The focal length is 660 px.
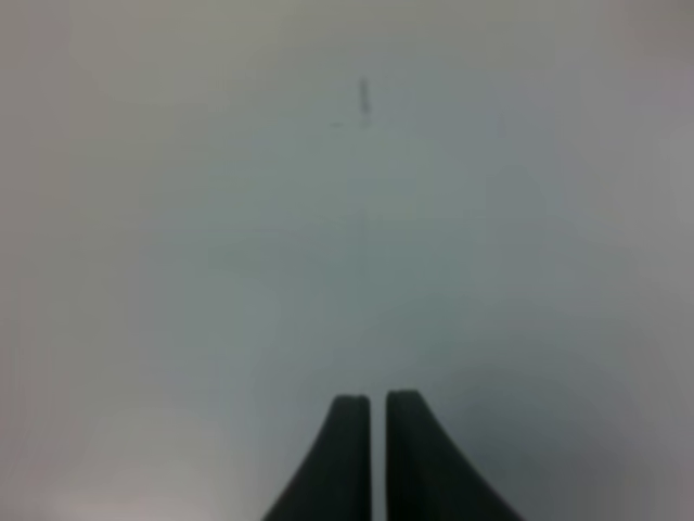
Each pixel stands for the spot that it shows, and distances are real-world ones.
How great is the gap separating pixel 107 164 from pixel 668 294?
30.6cm

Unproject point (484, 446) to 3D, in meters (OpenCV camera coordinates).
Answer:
(0.065, 0.089, 0.320)

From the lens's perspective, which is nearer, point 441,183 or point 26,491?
point 26,491

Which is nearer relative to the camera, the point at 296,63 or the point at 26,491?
the point at 26,491

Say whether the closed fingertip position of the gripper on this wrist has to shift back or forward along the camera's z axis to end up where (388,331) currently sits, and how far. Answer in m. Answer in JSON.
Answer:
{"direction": "forward", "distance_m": 0.215}

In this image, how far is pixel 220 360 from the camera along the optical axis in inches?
12.82

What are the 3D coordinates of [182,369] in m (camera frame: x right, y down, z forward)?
(-0.081, 0.053, 0.323)

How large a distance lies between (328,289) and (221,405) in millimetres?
78

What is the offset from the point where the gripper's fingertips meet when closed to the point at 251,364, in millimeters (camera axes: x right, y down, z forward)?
(-51, 21, 206)

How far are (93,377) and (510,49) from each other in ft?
0.97

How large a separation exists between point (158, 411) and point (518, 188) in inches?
8.73

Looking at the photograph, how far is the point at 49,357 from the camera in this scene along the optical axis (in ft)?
1.05

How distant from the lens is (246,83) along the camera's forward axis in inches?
14.97

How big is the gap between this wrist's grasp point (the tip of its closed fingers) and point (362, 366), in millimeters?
210

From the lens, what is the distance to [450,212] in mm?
360

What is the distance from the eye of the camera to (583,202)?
36.7 cm

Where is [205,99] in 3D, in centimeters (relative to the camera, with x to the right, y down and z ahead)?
(-8.1, -9.2, 37.5)

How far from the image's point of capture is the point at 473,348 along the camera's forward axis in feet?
1.10

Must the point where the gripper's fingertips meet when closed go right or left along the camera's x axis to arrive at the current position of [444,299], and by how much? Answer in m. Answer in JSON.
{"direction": "right", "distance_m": 0.047}

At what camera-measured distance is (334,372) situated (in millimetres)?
327

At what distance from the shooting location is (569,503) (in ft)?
1.03

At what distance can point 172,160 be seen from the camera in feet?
1.18

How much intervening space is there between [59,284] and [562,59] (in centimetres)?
31.0

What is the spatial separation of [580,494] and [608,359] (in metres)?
0.07
